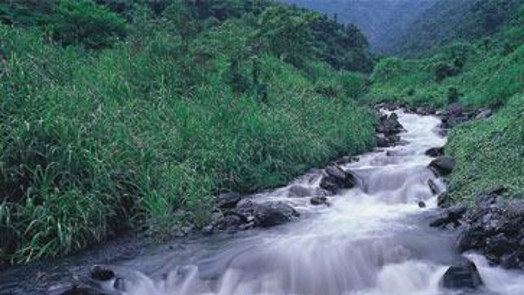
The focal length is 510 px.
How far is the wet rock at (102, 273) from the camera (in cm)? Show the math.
Edges: (89, 272), (115, 273)
Real size ~ 35.5 cm
Size in the image = sqrt((115 - 89)**2 + (273 - 272)**2) = 26 px
Distance = focal length * real size / size in the image = 510 * 35.5 / 26 = 696.3 cm
